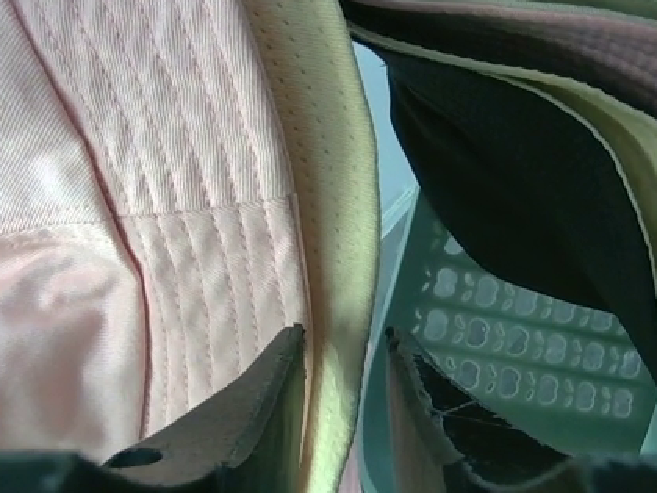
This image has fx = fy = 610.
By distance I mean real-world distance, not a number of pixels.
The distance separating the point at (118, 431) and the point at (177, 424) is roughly 11 centimetres.
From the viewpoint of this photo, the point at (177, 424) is 9 centimetres away.
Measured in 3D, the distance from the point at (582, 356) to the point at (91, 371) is 24 centimetres.
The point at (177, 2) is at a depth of 15 centimetres.
